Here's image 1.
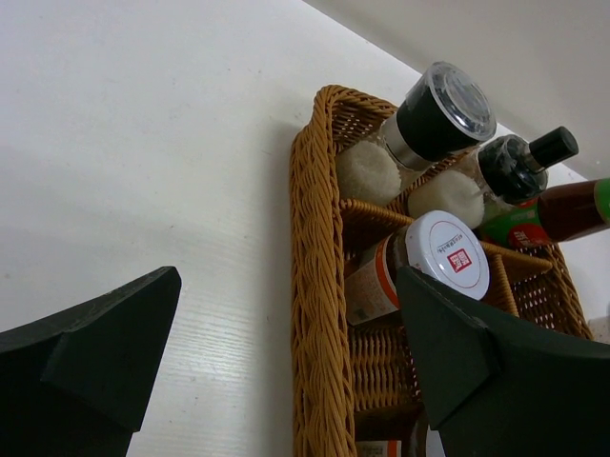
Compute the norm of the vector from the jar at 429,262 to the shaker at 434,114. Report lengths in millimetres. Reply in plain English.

About 95 mm apart.

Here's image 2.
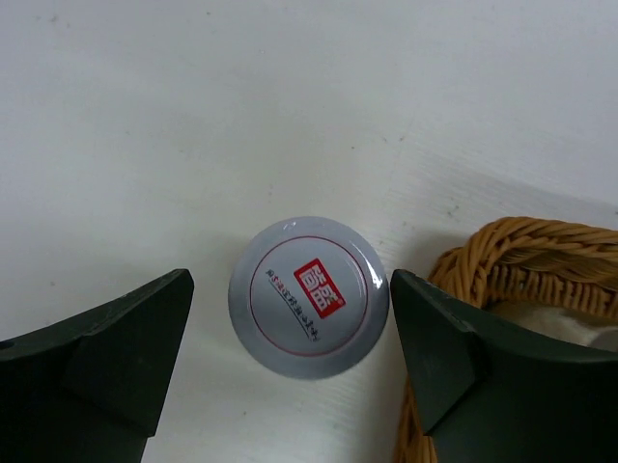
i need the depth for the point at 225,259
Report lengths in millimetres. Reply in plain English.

It's 233 mm away.

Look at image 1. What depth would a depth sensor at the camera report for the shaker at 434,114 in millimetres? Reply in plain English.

That's 235 mm.

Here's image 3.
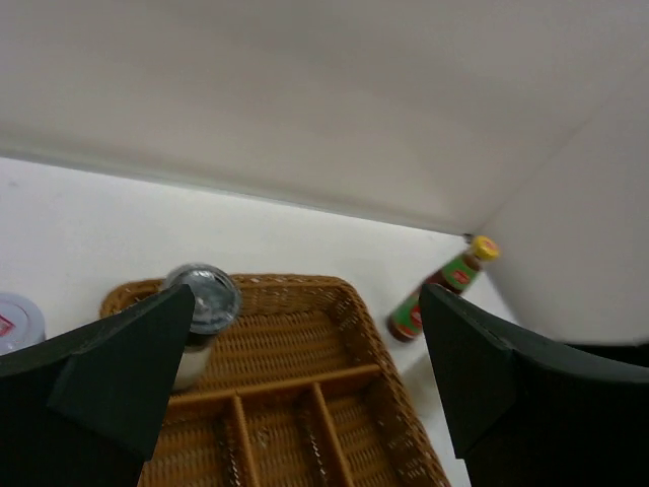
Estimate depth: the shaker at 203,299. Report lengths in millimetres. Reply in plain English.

About 306 mm from the camera.

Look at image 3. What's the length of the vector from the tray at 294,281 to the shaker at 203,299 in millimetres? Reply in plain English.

Around 180 mm, point to point.

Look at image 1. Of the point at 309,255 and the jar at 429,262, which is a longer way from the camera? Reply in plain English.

Farther: the point at 309,255

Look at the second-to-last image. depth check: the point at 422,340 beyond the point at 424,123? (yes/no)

no

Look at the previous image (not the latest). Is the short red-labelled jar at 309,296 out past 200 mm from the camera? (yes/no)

no

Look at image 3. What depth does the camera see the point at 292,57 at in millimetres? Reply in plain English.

The depth is 501 mm.

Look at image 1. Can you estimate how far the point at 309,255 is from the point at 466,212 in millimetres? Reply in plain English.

Roughly 160 mm in a straight line.

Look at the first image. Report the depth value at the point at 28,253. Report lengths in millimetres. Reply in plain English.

208 mm, roughly.

